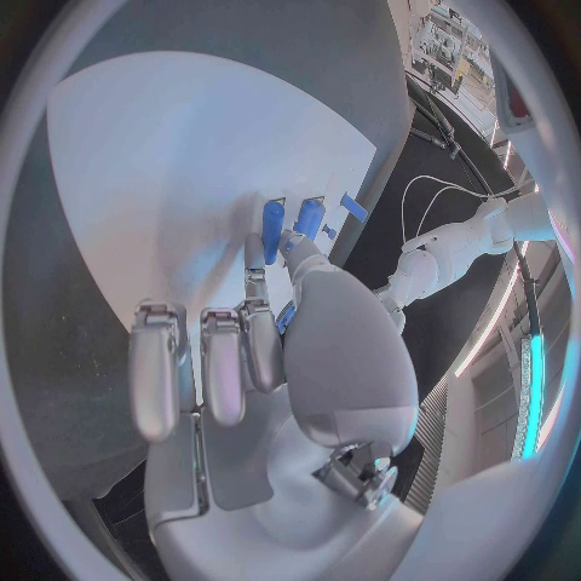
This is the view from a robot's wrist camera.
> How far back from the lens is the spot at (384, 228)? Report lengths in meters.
0.632 m.
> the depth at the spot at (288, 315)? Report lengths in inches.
13.8 in.
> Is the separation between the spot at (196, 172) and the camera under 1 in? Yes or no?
No.
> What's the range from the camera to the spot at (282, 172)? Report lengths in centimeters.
11.9 cm.
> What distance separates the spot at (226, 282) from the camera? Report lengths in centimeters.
14.7 cm.
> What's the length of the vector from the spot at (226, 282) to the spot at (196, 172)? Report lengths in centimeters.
8.8 cm.
